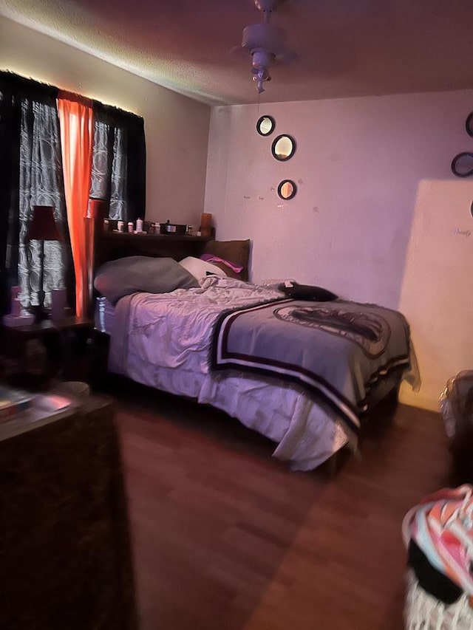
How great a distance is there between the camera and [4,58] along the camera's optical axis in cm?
280

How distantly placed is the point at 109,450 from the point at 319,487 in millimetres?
1695

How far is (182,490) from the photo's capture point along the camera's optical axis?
2.24 meters

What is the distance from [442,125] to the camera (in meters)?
3.43

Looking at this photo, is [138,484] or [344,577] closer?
[344,577]

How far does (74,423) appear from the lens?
0.89 metres

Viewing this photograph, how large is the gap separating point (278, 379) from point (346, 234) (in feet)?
5.92

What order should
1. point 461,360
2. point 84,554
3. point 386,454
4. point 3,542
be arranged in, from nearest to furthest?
point 3,542 → point 84,554 → point 386,454 → point 461,360

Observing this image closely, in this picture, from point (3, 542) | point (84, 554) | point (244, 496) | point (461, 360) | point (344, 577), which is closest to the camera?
point (3, 542)

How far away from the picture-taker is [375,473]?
8.52 feet

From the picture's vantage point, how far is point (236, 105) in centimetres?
433

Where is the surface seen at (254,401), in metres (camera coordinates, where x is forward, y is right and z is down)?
(2.68, 0.10, 0.50)

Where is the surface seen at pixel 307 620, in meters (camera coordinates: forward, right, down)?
(1.57, 0.24, 1.03)

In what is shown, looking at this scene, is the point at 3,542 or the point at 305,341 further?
the point at 305,341

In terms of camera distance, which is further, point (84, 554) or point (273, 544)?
point (273, 544)

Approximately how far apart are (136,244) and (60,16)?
1644 mm

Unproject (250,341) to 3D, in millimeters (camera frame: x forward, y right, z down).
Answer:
(2674, 82, 152)

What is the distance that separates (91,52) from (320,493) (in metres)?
3.22

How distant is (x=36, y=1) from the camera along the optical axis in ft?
8.20

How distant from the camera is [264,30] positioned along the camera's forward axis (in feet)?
7.48

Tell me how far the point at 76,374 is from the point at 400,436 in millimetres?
2193

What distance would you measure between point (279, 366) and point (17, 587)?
186 centimetres

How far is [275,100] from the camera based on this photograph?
404cm
